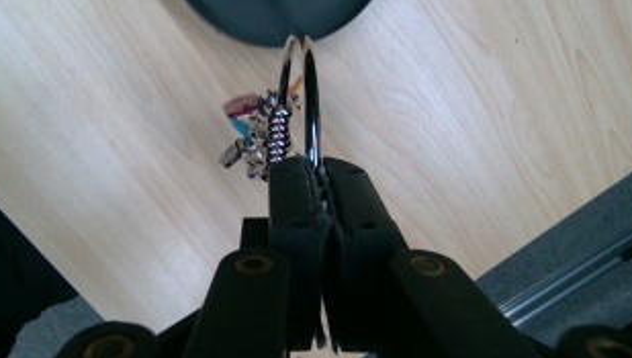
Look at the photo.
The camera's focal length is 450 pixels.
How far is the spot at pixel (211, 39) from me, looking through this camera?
That's 30.5 centimetres.
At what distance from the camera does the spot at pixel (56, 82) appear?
About 29.0 centimetres.
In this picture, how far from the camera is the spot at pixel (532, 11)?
About 35.1 centimetres.
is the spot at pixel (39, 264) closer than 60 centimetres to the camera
yes
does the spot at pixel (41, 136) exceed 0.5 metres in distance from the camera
no
